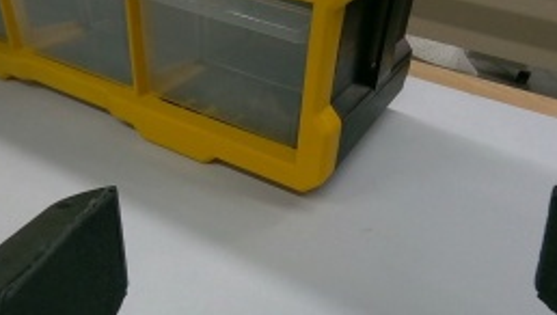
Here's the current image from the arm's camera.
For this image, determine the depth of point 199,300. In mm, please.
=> 203mm
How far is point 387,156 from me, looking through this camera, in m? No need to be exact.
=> 0.31m
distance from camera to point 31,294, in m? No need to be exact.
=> 0.06m
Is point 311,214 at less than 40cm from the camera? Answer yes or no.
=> yes
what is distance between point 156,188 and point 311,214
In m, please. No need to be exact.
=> 0.09m
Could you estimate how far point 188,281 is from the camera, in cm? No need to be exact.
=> 21cm
